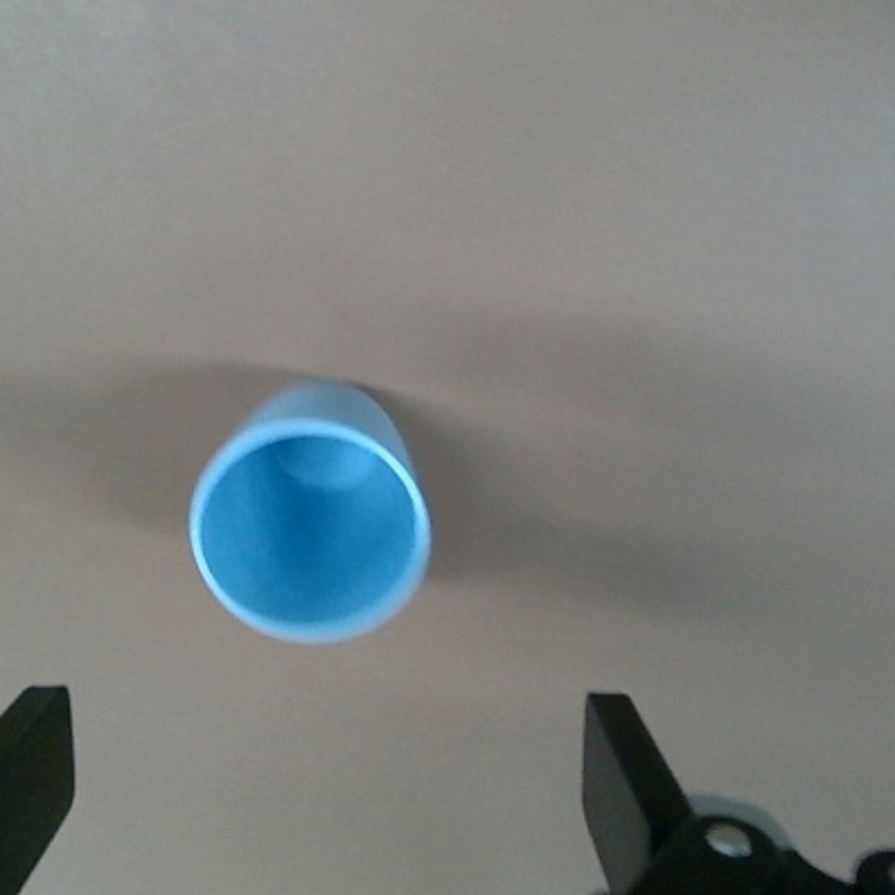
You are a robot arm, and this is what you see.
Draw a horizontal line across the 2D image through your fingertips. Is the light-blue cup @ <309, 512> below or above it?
above

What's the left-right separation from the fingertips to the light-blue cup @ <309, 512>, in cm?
left by 2.3 cm

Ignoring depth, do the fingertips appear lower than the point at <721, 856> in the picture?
no

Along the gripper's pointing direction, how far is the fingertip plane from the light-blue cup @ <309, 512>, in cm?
21.5 cm

